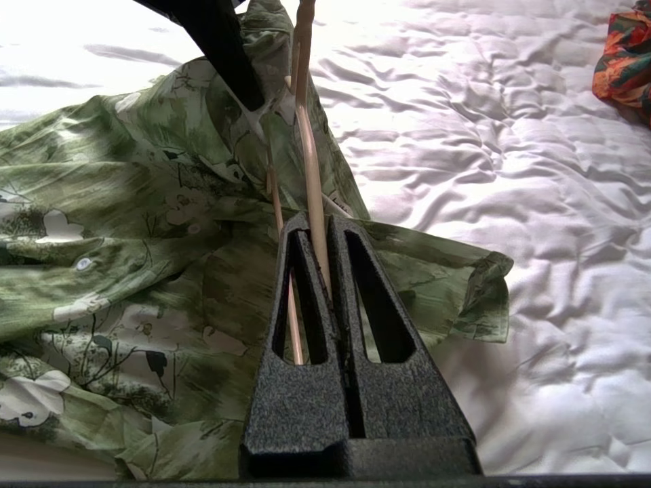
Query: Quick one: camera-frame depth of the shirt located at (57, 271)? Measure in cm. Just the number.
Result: 35.8
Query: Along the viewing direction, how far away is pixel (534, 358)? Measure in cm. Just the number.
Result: 42.2
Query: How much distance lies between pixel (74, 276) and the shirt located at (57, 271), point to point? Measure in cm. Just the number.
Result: 1.9
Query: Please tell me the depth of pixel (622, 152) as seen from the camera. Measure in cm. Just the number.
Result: 62.7
